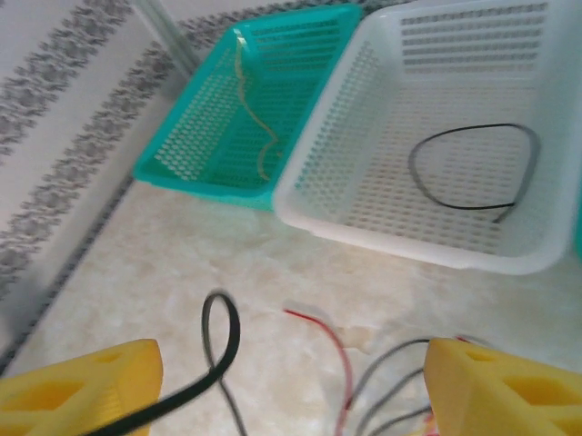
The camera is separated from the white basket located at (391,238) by 0.313 m.
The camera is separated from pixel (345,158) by 0.469 m.
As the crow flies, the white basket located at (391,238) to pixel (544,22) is 0.330 m.
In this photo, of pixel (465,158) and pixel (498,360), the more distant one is pixel (465,158).
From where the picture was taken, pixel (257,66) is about 0.672 m away.
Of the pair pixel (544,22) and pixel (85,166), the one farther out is pixel (85,166).
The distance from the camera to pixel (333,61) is 0.470 m.
